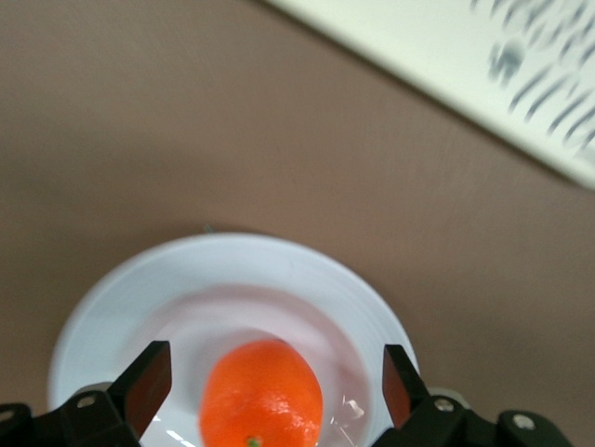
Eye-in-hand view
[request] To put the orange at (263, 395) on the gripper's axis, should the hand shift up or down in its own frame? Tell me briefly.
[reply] You'd move down.
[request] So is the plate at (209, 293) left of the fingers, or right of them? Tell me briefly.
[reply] Measured against the claw, the plate at (209, 293) lies left.
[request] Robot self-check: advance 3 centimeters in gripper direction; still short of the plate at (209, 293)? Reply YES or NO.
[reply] YES
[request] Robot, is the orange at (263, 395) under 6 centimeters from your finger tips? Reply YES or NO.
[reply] YES
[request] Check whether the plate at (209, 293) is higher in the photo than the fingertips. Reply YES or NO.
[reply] YES.
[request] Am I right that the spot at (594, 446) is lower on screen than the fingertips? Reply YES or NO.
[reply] YES.
